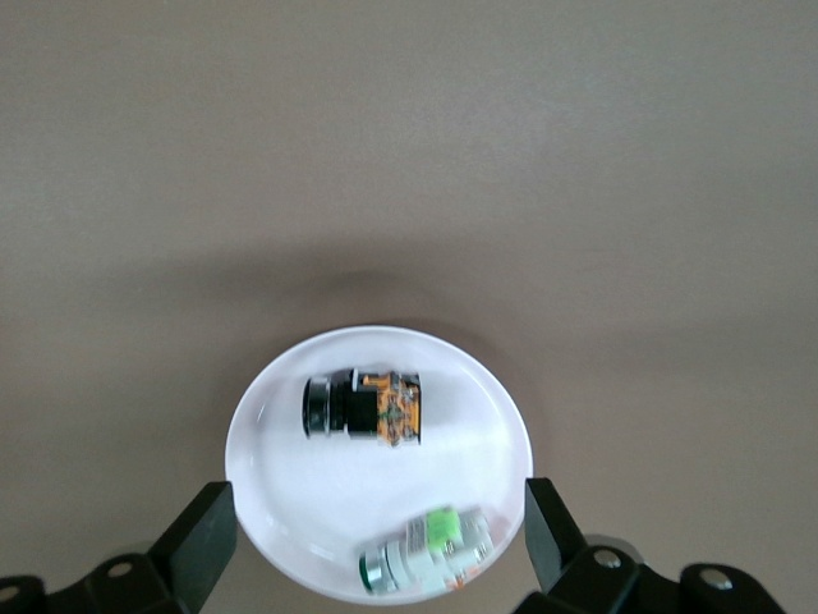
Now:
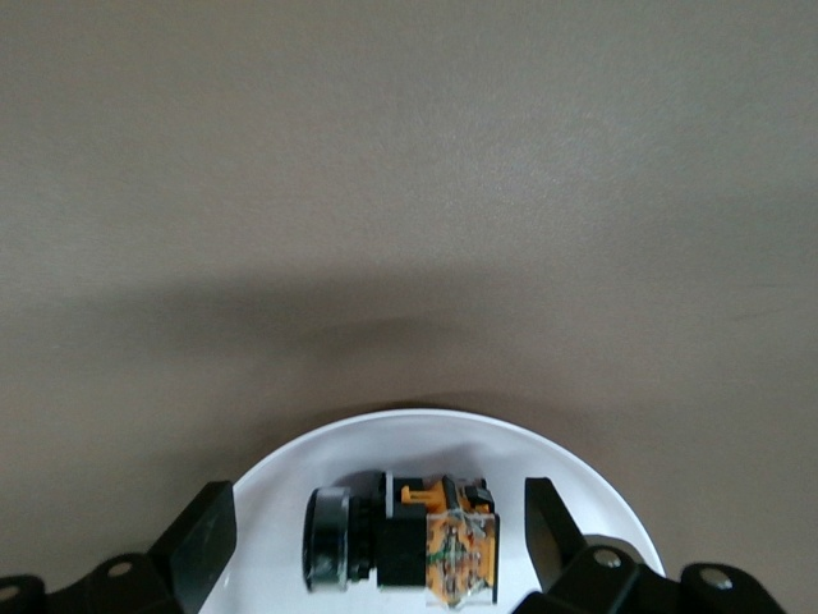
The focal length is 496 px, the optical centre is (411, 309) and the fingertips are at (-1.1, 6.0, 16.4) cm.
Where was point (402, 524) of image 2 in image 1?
[362, 394]
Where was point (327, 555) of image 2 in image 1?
[317, 413]
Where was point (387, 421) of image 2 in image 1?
[356, 334]
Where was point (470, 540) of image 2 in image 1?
[404, 405]
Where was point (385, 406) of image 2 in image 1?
[355, 326]
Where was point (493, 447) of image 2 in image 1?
[423, 352]
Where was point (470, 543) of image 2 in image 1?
[404, 406]
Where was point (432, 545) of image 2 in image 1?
[381, 408]
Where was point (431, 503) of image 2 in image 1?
[381, 385]
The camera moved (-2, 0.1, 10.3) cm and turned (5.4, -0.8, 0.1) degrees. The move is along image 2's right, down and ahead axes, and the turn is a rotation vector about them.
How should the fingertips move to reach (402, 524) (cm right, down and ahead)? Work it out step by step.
In image 1: (362, 394)
Lens distortion: small
Without the rotation = (362, 394) rotated by (-5.4, 0.8, -0.1) degrees = (368, 443)
Parallax in y = 443 − 524 = -81 px
Pixels from centre = 443 − 309 = 134 px
Depth = (focal length × move down − pixels from centre × move ahead) ÷ parallax = (496 × 0.1 − 134 × 10.3) ÷ (-81) = (49.6 − 1380.2) ÷ (-81) = -1330.6 ÷ (-81) = 16.4 cm
Right of the camera = (x − centre x) × depth ÷ focal length = (402 − 411) × 16.4 ÷ 496 = -0.3 cm
Down from the camera = (y − centre y) × depth ÷ focal length = (524 − 309) × 16.4 ÷ 496 = 7.1 cm
Offset = (right, down, depth) − fingertips = (-0.3, 7.1, 16.4) − (-1.1, 6.0, 16.4) = (0.8, 1.1, 0.0) cm
Is that point where the fingertips would close? maybe
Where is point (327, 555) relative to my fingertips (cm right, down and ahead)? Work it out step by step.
In image 1: (317, 413)
Lens distortion: small
Without the rotation = (317, 413) rotated by (-5.4, 0.8, -0.1) degrees = (322, 463)
Parallax in y = 463 − 555 = -92 px
Pixels from centre = 463 − 309 = 154 px
Depth = (focal length × move down − pixels from centre × move ahead) ÷ parallax = (496 × 0.1 − 154 × 10.3) ÷ (-92) = (49.6 − 1586.2) ÷ (-92) = -1536.6 ÷ (-92) = 16.7 cm
Right of the camera = (x − centre x) × depth ÷ focal length = (327 − 411) × 16.7 ÷ 496 = -2.8 cm
Down from the camera = (y − centre y) × depth ÷ focal length = (555 − 309) × 16.7 ÷ 496 = 8.3 cm
Offset = (right, down, depth) − fingertips = (-2.8, 8.3, 16.7) − (-1.1, 6.0, 16.4) = (-1.7, 2.3, 0.3) cm
Is that point where the fingertips would close? no
